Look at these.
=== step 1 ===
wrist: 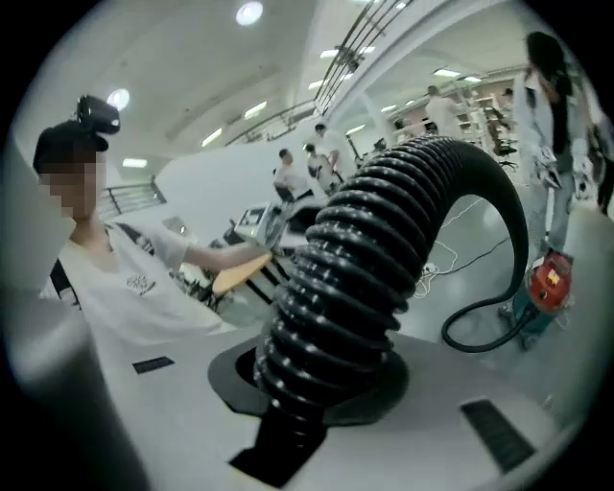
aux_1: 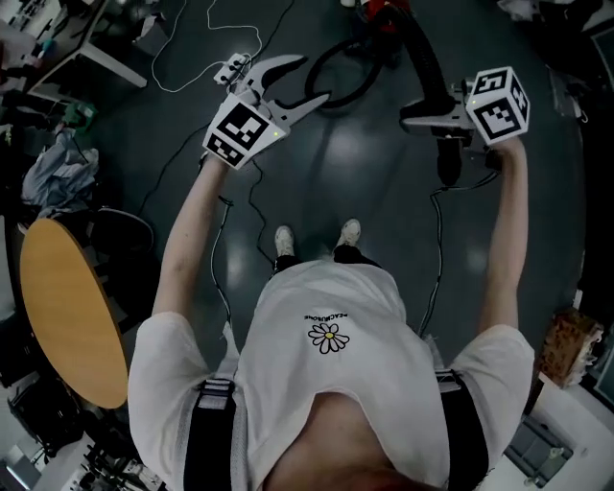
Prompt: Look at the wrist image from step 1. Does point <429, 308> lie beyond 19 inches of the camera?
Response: yes

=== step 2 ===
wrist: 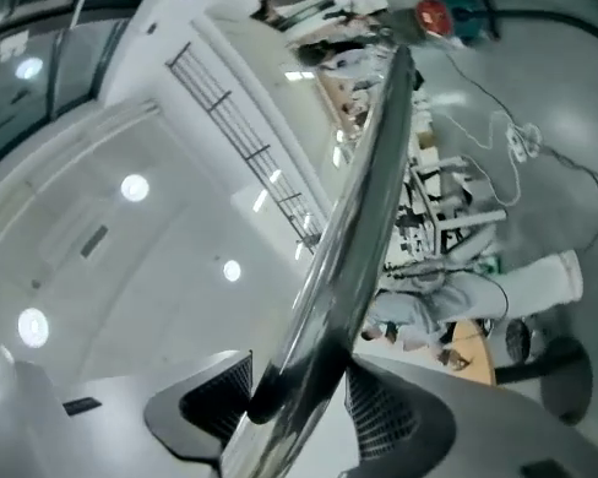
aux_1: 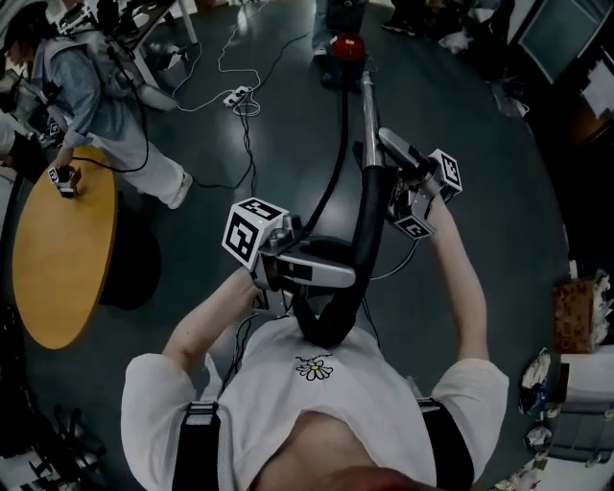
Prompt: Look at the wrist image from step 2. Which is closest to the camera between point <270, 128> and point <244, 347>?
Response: point <270, 128>

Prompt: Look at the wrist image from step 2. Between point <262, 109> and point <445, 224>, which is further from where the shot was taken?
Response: point <262, 109>

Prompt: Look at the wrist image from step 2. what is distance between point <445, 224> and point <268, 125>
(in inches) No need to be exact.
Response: 127

